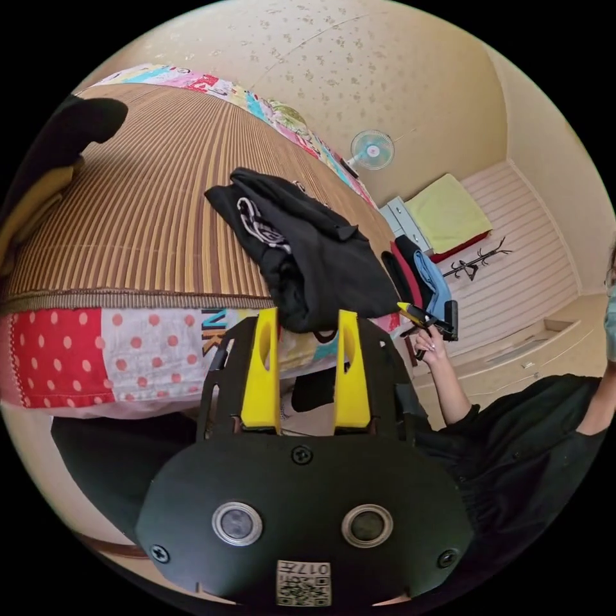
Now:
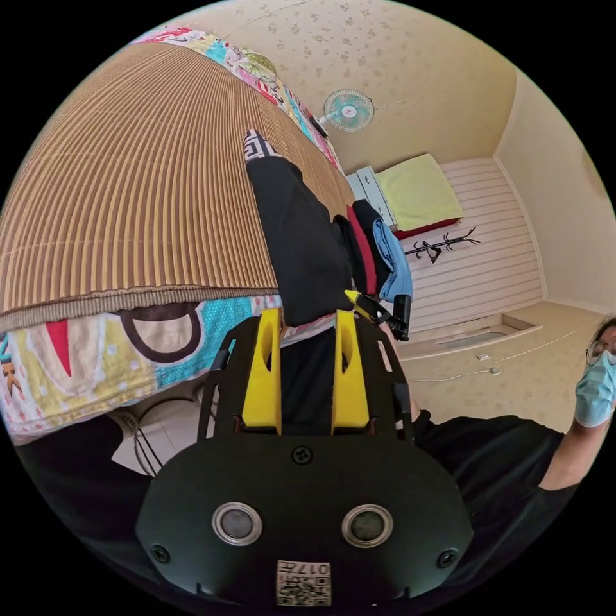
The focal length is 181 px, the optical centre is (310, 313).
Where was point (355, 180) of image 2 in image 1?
[387, 212]
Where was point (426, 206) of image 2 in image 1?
[456, 225]
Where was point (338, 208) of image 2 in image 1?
[382, 244]
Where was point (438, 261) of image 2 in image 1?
[476, 278]
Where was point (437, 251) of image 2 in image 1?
[474, 268]
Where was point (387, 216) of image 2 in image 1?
[422, 242]
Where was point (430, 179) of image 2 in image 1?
[454, 198]
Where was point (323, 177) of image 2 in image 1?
[366, 219]
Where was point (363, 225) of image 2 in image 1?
[406, 257]
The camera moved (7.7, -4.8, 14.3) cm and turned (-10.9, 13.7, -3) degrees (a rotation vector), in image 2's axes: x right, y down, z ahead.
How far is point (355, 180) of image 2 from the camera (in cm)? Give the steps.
Match in image 1: (387, 212)
Lens distortion: too large to triangulate
Estimated depth: about 202.3 cm
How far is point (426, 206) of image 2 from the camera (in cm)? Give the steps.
Match in image 1: (456, 225)
Lens distortion: too large to triangulate
Estimated depth: about 183.6 cm
